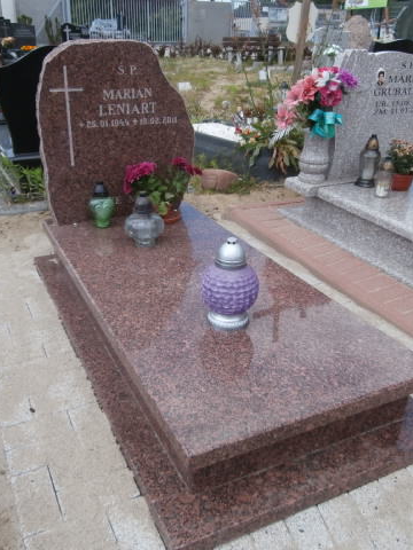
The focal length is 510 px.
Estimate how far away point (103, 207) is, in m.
2.319
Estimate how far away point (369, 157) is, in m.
2.925
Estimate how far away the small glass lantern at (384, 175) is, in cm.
302.2
